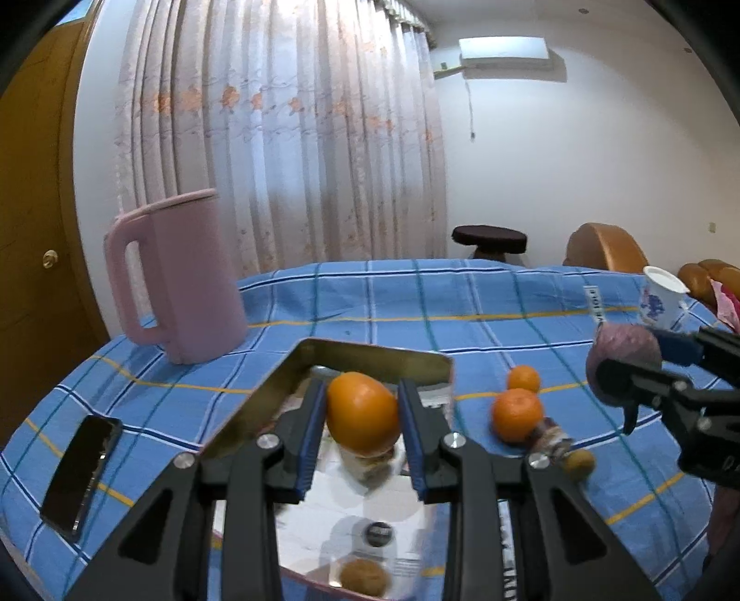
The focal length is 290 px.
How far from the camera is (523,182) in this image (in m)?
1.948

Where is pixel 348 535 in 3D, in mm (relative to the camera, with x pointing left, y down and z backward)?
(8, 137, -138)

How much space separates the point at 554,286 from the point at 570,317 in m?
0.056

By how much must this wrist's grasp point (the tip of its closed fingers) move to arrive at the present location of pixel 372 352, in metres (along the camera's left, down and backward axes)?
(-0.010, -0.002, -0.127)

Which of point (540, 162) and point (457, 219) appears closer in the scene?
point (540, 162)

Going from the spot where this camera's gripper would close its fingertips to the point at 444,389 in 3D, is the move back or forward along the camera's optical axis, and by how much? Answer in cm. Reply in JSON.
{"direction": "forward", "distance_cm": 11.4}

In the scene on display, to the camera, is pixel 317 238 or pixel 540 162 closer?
pixel 317 238

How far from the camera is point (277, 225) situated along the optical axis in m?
1.157

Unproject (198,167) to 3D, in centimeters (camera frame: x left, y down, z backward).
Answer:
(55.0, -50.0, -73.8)

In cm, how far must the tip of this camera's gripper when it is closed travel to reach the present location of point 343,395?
1.7

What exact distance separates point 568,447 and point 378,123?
5.929 ft

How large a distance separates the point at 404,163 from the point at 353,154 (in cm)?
66.5

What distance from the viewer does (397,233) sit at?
6.105 ft

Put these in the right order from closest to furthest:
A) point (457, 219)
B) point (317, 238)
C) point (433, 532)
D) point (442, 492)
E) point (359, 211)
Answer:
point (442, 492) → point (433, 532) → point (317, 238) → point (359, 211) → point (457, 219)

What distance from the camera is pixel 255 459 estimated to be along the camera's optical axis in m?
0.068

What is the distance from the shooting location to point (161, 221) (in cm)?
24.8

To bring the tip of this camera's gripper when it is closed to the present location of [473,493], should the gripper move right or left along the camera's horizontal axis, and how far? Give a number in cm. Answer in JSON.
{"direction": "right", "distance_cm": 2.7}

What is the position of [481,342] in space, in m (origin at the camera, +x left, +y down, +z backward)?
(-0.147, 0.032, -0.327)

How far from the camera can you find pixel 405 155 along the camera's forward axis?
1.791 metres

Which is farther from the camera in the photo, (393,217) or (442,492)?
(393,217)

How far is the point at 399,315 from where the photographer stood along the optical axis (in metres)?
0.394

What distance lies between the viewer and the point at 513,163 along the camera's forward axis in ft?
6.322

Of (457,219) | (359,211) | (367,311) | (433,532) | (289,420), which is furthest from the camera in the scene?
(457,219)

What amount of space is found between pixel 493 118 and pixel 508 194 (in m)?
0.715

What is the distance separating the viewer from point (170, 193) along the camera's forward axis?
0.684 m

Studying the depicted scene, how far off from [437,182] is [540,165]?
95.8 cm
